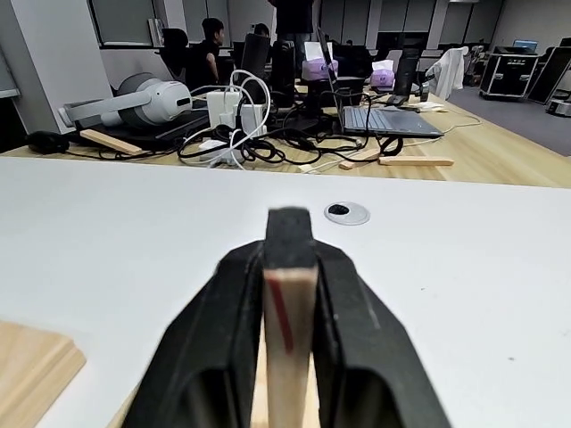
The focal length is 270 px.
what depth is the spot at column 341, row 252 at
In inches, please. 3.3 in
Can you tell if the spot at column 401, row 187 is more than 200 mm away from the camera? yes
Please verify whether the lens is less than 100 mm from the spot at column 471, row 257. no
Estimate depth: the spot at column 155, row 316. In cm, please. 20.6 cm
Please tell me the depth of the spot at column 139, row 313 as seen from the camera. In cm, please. 20.8 cm
